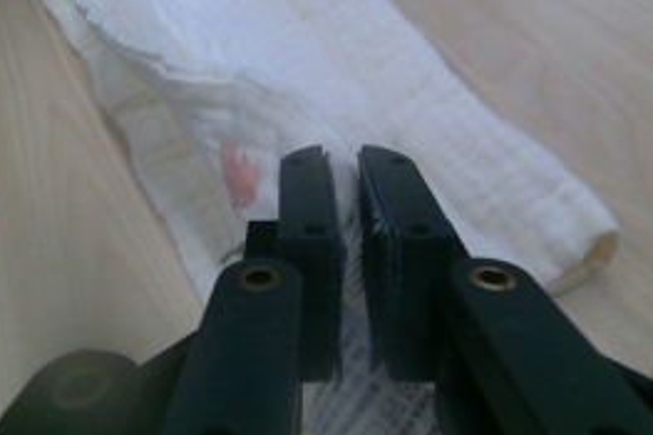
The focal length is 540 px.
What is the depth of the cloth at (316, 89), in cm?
21.6
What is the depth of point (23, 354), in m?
0.178
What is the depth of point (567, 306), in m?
0.157
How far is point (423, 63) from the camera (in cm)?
20.2
